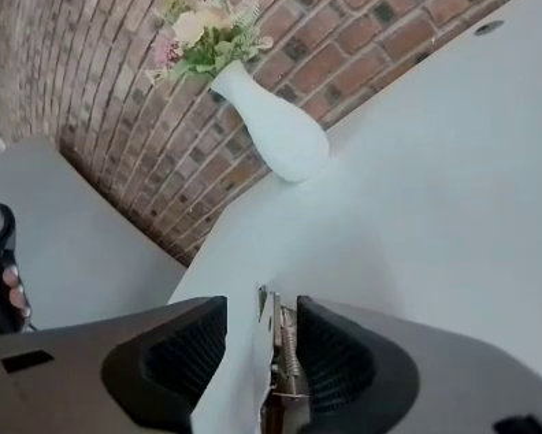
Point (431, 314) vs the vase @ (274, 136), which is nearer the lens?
Point (431, 314)

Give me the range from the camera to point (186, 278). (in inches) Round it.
18 in

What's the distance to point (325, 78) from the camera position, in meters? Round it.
0.37 m

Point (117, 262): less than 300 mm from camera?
No

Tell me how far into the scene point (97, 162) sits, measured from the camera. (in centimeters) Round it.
66 cm

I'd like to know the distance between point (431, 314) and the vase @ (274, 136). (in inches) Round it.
11 in

